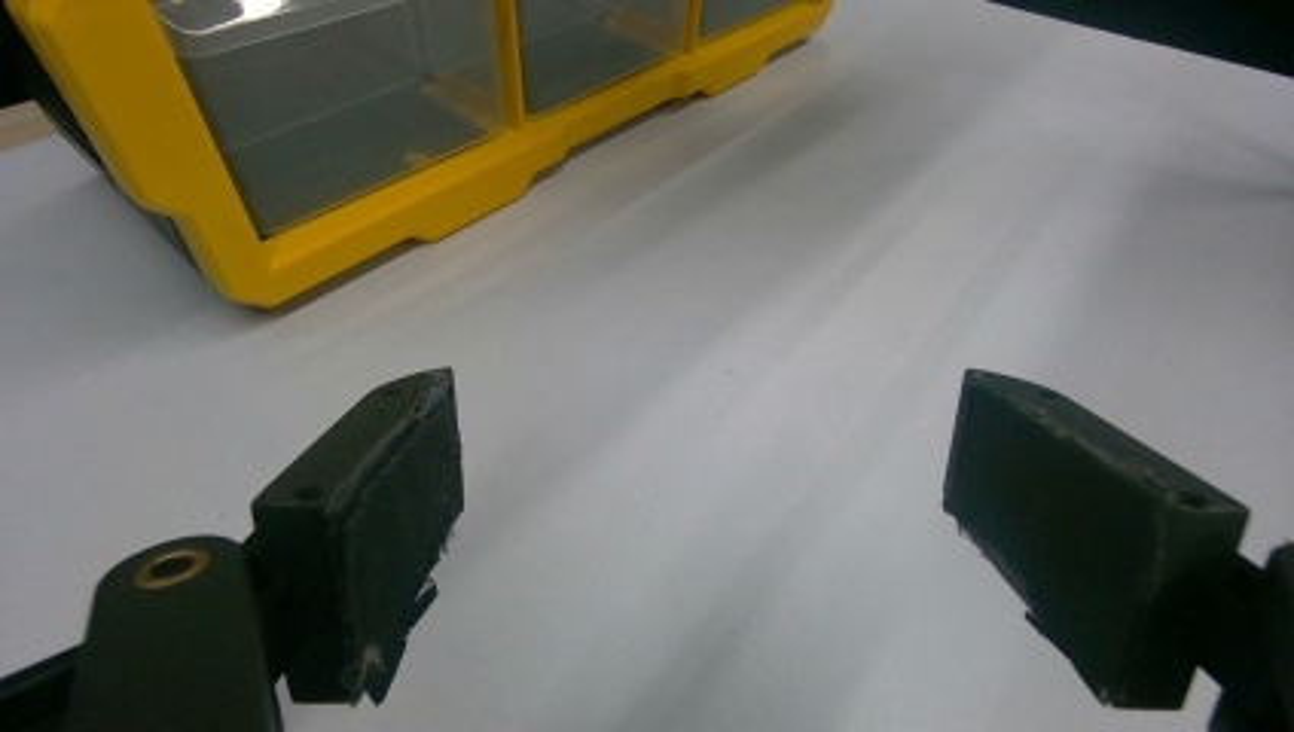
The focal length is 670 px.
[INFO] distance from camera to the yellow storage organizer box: 8.6 in
